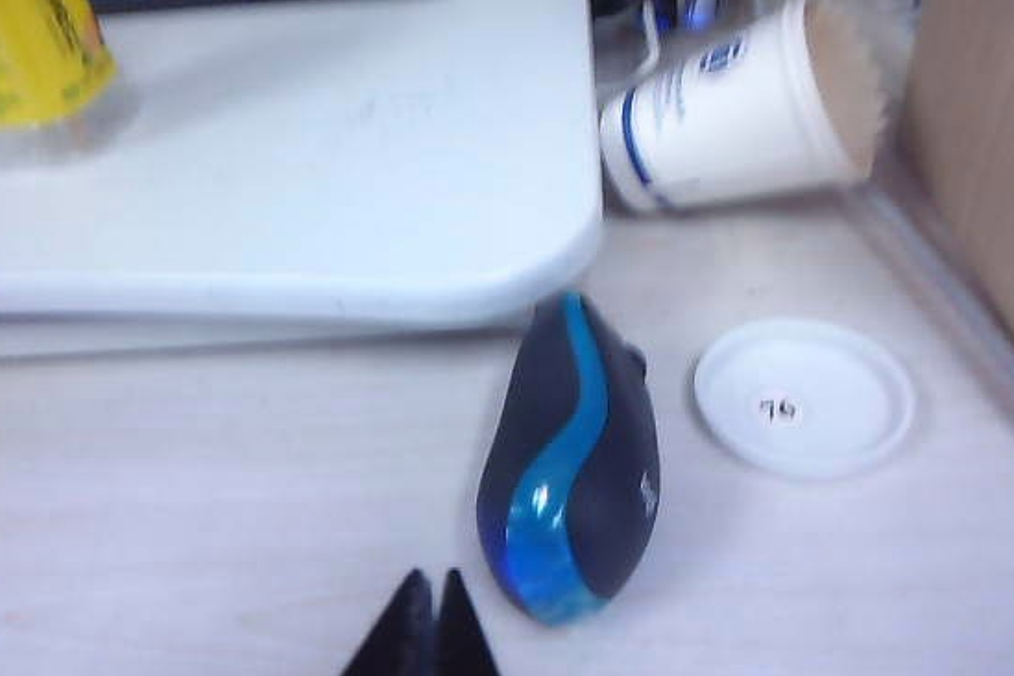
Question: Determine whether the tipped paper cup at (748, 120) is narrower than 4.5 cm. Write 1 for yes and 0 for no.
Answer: 0

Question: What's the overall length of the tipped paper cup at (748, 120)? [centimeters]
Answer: I'd say 11.1 cm.

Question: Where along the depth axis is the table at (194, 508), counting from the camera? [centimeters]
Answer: About 27.8 cm.

